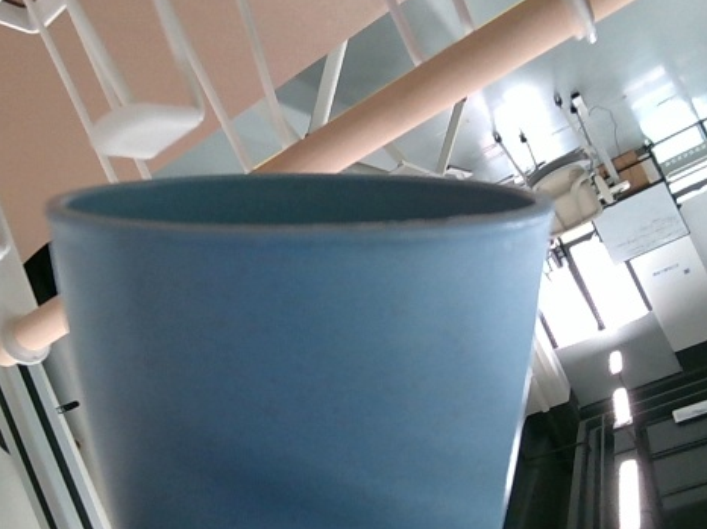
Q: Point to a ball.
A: not in this picture
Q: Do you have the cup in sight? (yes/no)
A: yes
